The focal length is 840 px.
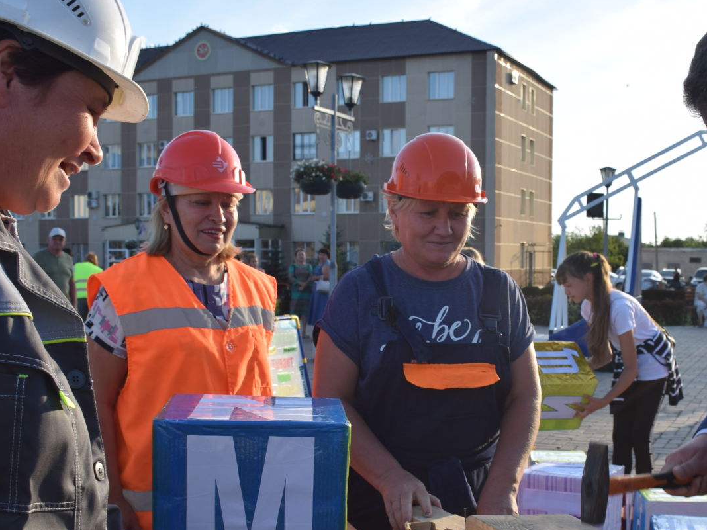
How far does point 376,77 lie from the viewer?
45399 millimetres

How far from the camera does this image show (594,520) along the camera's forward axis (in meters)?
1.88

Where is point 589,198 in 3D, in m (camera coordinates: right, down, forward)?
(4.88, -1.38, 17.15)

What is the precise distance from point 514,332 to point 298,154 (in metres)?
44.4

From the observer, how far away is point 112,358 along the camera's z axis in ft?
10.1

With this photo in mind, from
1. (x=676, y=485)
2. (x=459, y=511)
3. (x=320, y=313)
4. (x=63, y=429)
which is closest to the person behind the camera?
(x=63, y=429)

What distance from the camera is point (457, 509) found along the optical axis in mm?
2596

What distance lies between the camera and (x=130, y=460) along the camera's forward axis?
9.96 feet

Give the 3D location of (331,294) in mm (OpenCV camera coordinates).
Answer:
(-66, 95, 2708)

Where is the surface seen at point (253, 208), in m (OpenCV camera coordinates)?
(-5.49, -3.10, 47.59)

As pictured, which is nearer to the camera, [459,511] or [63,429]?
[63,429]

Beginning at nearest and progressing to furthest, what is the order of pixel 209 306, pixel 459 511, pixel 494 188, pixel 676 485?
pixel 676 485, pixel 459 511, pixel 209 306, pixel 494 188

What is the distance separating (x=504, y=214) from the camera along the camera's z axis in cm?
4434

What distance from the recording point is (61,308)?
1.39 meters

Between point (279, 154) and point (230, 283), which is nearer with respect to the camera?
point (230, 283)

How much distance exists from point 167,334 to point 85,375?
173 centimetres

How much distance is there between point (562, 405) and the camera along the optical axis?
6247 millimetres

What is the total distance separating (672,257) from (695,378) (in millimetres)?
48354

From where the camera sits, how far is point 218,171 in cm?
346

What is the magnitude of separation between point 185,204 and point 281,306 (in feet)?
73.1

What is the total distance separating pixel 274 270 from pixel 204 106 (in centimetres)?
1533

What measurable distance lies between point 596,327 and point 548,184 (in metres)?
46.4

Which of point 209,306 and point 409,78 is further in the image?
point 409,78
